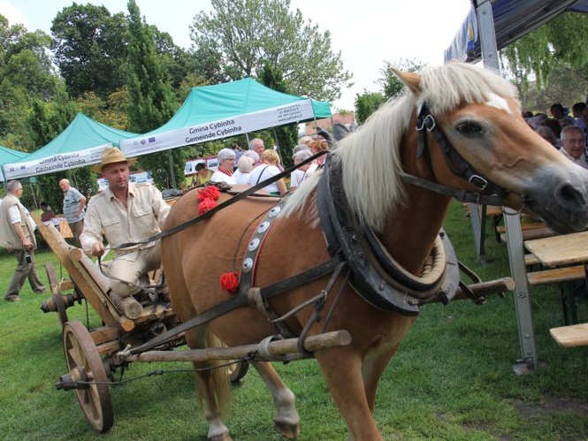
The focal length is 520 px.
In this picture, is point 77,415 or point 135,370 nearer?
point 77,415

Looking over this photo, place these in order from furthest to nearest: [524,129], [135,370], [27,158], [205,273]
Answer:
[27,158] > [135,370] > [205,273] > [524,129]

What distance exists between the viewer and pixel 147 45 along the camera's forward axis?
20.5 metres

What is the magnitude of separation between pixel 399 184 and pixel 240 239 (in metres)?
1.07

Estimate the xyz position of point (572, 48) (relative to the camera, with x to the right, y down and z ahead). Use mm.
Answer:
(5677, -3514, 10640)

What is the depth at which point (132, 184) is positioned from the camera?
14.3ft

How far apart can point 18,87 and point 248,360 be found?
4844cm

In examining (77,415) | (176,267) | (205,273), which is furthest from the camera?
(77,415)

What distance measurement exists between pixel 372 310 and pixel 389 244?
0.28 metres

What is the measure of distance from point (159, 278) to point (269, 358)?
2649 millimetres

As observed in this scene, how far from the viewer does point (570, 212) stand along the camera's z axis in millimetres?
1530

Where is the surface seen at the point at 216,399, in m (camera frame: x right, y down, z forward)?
(-0.54, 1.25, 3.61)

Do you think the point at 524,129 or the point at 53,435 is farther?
the point at 53,435

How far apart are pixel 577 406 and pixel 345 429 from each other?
1433 millimetres

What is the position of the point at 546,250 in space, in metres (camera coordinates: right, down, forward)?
(1.74, 0.21, 3.59)

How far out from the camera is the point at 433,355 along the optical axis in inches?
167

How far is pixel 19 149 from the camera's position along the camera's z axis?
106 ft

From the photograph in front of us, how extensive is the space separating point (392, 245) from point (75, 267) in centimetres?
289

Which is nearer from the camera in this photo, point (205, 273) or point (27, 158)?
point (205, 273)

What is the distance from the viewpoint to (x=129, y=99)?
2141 centimetres

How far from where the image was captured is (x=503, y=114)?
1718 millimetres

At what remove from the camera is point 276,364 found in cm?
460

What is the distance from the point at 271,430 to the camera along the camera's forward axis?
357cm
